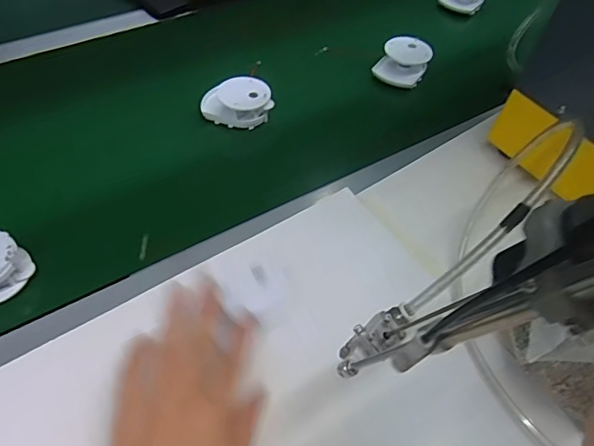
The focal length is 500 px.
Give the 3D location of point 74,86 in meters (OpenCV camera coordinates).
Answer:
(-0.328, -0.200, 0.720)

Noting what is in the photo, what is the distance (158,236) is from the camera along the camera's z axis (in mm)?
770

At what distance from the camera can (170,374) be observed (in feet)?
1.174

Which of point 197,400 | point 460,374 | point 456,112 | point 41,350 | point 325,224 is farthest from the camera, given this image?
point 456,112

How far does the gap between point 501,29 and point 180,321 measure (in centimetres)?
75.4

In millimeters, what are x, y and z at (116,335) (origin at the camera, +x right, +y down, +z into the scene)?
(-155, 97, 421)

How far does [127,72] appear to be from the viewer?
0.743 metres

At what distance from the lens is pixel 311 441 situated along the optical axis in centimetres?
41.8

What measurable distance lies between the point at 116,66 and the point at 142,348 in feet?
1.707

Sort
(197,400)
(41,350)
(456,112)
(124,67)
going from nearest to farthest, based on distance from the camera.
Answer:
(197,400)
(41,350)
(456,112)
(124,67)

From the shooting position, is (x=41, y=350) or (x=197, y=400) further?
(x=41, y=350)

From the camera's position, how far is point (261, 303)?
43.5 centimetres

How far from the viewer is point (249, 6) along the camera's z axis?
75.8 centimetres

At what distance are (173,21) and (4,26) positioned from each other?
2.520 ft

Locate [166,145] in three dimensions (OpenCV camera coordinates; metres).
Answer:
(-0.205, -0.120, 0.770)

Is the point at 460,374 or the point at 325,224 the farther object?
the point at 325,224

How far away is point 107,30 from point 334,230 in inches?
19.61

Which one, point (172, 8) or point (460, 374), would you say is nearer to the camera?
point (460, 374)

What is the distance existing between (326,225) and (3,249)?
0.998 ft

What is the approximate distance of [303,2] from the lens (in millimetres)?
764

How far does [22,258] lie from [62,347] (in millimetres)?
101

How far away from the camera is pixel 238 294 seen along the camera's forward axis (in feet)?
1.428

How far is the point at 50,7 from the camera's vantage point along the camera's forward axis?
3.939 ft
